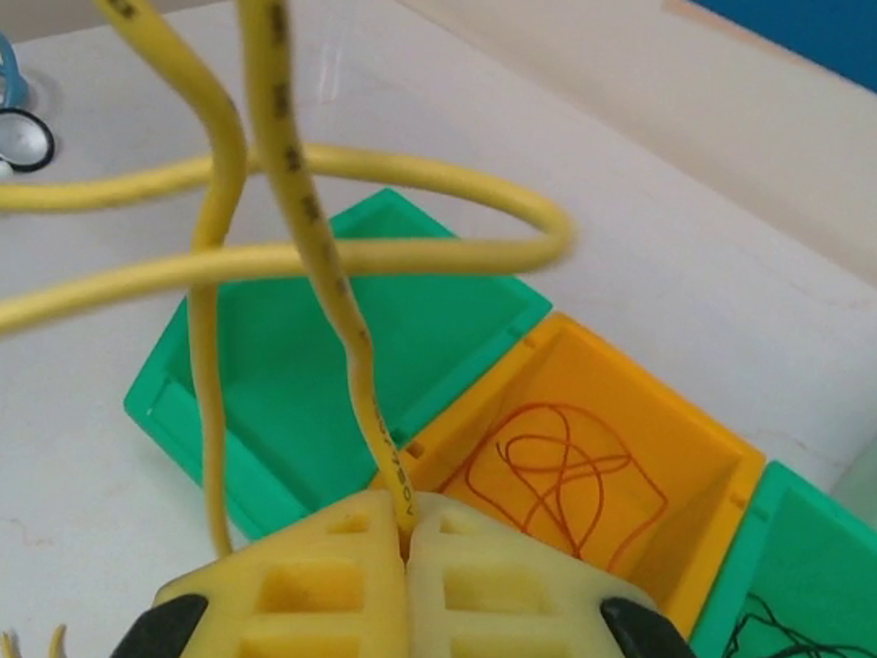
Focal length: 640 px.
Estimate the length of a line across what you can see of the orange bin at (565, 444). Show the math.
Physical size ≈ 12.3 cm
Opposite edges: (468, 390), (733, 535)
Size in the image = √((733 - 468)² + (535 - 390)²) = 302 px
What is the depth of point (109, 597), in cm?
27.1
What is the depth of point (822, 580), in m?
0.289
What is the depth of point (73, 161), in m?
0.453
